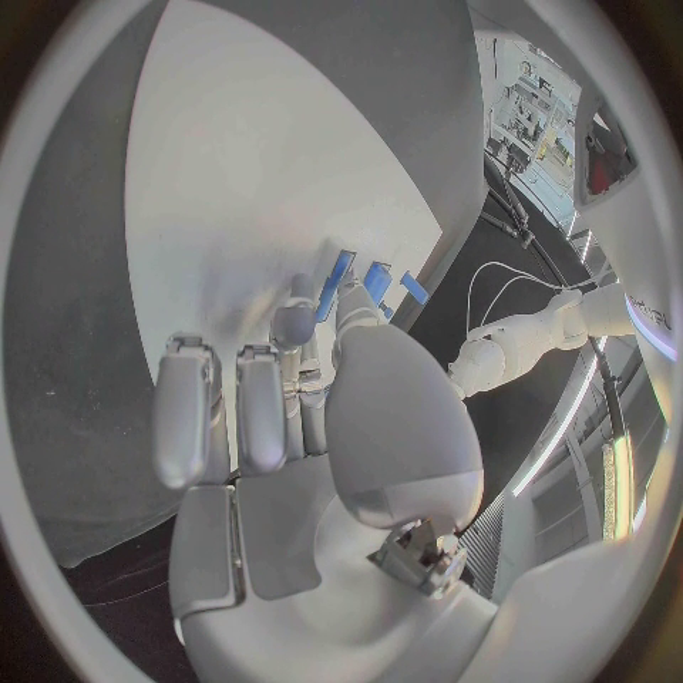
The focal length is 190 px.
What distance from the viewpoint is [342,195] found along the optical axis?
4.13 inches

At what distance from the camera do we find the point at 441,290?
0.67m

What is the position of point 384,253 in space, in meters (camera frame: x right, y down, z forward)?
(0.051, -0.072, 0.186)

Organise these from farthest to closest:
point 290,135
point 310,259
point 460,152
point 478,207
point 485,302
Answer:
point 485,302, point 478,207, point 460,152, point 310,259, point 290,135

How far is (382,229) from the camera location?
0.514 ft

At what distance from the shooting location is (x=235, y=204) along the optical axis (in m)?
0.07

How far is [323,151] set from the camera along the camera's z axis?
7.9cm

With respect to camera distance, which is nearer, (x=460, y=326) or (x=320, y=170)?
(x=320, y=170)

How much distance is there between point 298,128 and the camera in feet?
0.21

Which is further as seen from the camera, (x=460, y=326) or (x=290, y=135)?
(x=460, y=326)

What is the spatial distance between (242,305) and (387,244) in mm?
143

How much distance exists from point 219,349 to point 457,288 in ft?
2.50

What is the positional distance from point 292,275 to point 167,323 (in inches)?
2.98

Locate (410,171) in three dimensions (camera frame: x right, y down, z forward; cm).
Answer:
(6.5, -11.7, 13.3)

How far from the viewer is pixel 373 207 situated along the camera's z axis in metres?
0.13

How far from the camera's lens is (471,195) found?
1.007 feet

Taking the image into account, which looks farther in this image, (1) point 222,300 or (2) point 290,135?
(1) point 222,300

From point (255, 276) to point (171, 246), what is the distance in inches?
1.83

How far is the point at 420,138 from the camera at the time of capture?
0.378 ft

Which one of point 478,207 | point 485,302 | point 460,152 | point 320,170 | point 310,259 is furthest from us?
point 485,302

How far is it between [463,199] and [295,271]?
363 millimetres

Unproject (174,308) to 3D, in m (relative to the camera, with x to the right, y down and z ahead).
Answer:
(-0.075, -0.013, 0.072)

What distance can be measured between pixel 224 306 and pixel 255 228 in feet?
0.12
